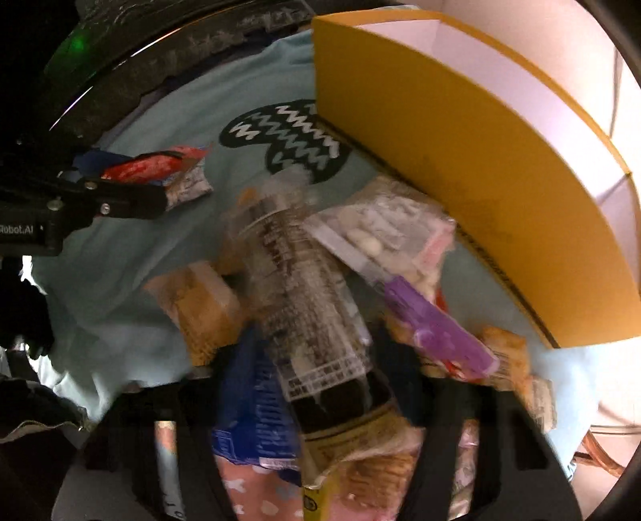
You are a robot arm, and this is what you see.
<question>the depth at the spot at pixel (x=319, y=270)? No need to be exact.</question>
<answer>Around 11 centimetres.</answer>
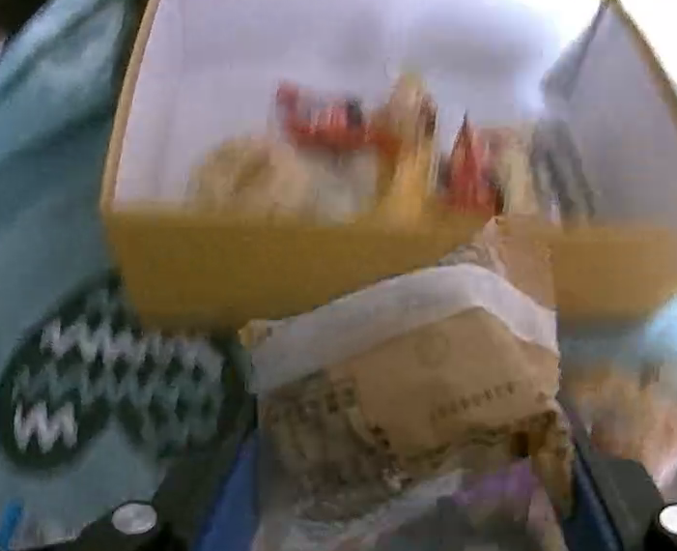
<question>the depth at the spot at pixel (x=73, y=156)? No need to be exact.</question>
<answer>Around 37 centimetres.</answer>
